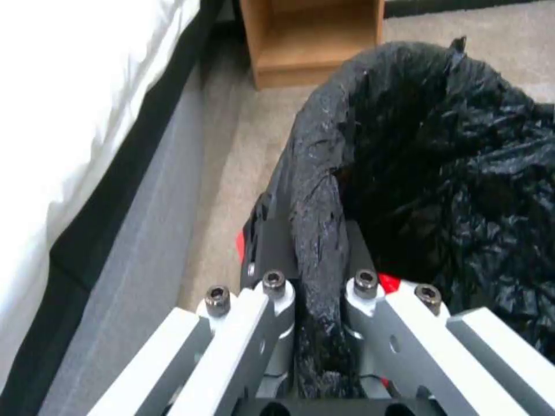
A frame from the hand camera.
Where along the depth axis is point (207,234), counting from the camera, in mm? roughly 695 mm
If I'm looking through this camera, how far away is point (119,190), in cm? roughly 47.8 cm
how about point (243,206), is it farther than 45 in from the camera no
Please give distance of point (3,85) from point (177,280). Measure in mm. roughly 409 mm
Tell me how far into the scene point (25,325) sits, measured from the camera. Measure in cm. roughly 30.3 cm
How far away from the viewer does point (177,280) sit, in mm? roughly 618 mm
